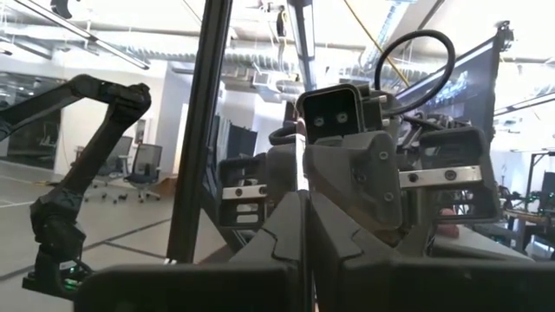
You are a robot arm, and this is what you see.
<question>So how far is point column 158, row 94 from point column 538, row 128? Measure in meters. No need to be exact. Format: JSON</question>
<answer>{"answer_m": 5.77}</answer>
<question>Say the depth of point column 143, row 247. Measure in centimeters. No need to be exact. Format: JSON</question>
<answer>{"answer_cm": 278}</answer>
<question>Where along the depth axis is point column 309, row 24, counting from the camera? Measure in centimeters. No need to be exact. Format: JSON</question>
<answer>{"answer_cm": 261}</answer>
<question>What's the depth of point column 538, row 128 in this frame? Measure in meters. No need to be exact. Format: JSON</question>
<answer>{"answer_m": 3.81}</answer>
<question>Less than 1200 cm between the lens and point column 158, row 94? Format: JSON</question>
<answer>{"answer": true}</answer>
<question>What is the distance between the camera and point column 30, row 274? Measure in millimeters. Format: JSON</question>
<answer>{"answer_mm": 492}</answer>
